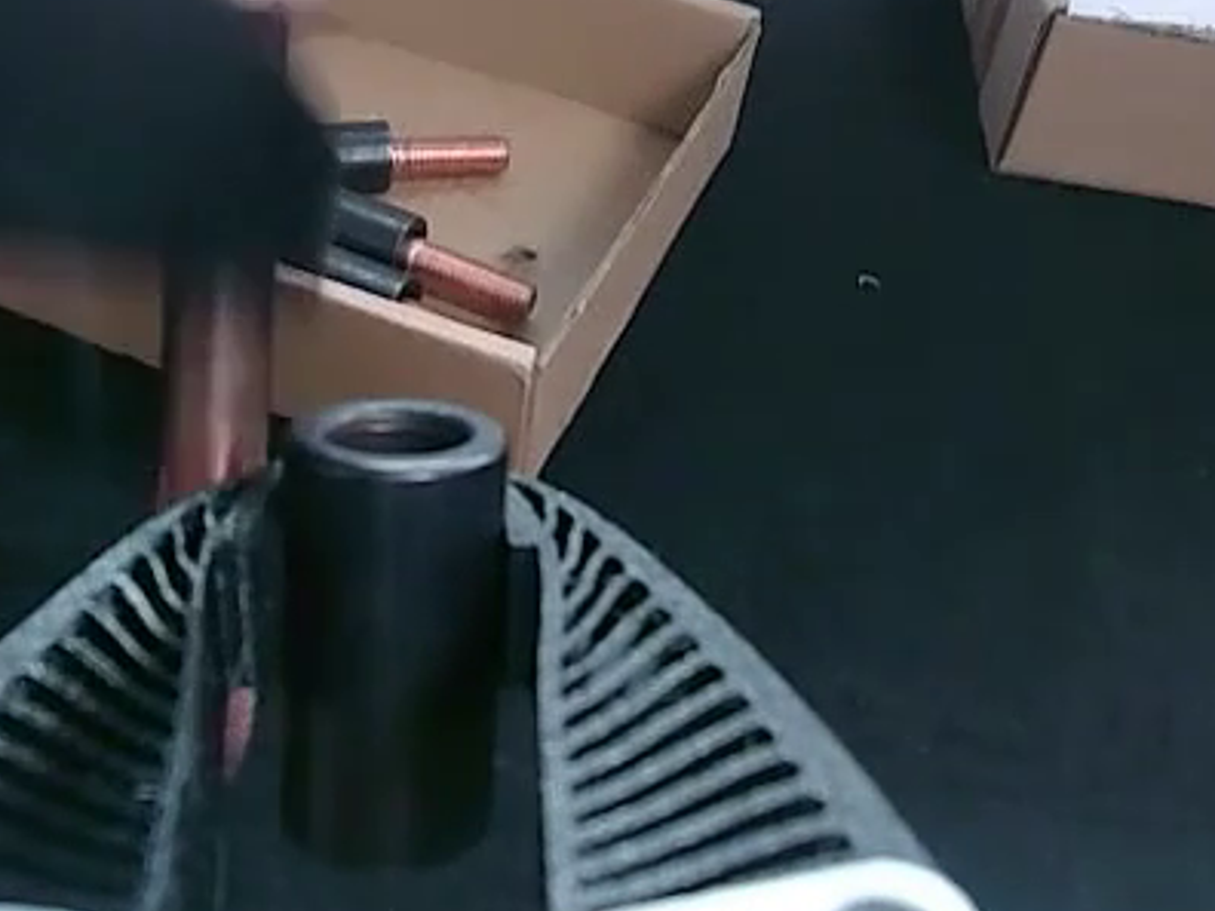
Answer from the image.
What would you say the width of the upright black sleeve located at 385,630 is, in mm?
21 mm
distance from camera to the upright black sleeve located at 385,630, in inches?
4.8 in
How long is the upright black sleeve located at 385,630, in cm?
4.4 cm
